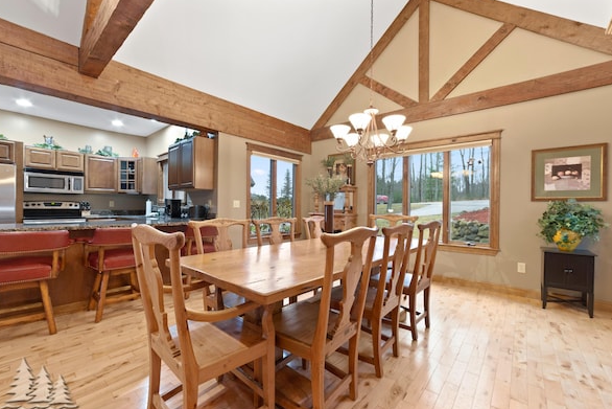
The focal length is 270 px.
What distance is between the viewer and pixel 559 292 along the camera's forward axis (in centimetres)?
322

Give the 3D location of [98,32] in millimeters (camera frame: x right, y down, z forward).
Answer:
(-1662, -1371, 2251)

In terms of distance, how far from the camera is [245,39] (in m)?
3.46

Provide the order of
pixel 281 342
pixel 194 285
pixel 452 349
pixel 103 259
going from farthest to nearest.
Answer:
1. pixel 103 259
2. pixel 452 349
3. pixel 194 285
4. pixel 281 342

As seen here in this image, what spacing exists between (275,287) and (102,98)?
3.02m

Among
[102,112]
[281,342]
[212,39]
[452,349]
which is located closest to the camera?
[281,342]

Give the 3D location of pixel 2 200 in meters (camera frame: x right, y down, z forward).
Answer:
(-4.46, -0.05, 4.09)

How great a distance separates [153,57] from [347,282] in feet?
11.0

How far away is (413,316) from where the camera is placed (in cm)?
228

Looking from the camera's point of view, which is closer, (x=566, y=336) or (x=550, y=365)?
(x=550, y=365)

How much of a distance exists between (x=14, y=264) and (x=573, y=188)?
18.3 feet

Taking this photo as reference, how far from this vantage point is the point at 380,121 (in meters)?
4.64

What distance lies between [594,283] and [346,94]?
14.3 ft

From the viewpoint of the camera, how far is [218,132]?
4003mm

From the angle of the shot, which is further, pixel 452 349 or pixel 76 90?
pixel 76 90

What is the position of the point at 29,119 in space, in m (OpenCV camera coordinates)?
(-5.02, -1.53, 5.08)

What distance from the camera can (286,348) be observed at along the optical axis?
138 centimetres

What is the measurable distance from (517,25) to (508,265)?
3031 mm

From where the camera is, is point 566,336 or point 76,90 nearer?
point 566,336

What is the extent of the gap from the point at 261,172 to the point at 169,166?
146cm

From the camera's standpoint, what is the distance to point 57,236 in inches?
92.2

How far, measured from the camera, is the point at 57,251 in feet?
7.87

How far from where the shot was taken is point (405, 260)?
2008mm
